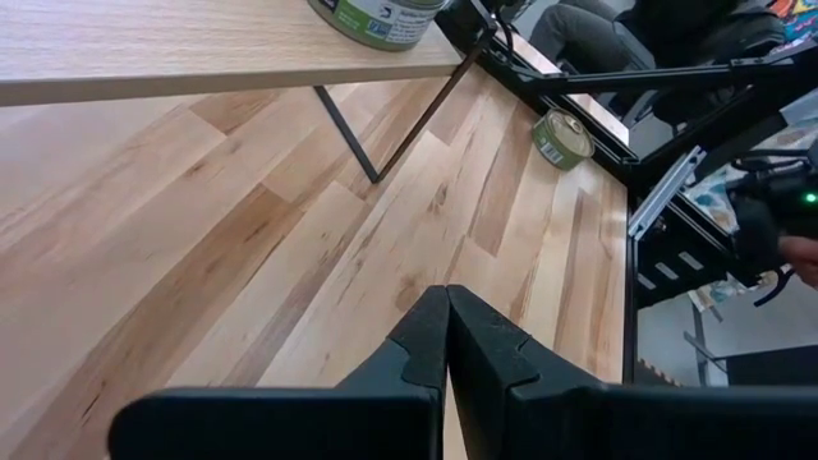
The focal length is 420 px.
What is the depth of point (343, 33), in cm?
23.5
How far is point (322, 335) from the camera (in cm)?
29.8
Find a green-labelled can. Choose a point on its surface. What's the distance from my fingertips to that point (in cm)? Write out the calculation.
Where the fingertips would meet: at (450, 306), depth ≈ 11.0 cm
Green-labelled can: at (564, 141), depth ≈ 56.2 cm
Ahead = object depth − fingertip depth = 56.2 − 11.0 = 45.2 cm
Right of the fingertips ≈ 19.7 cm
Down from the fingertips ≈ -14.5 cm
Straight-line distance = √(ahead² + right² + down²) = √(45.2² + 19.7² + (-14.5)²) = 51.4 cm
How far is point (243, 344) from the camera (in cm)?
27.0
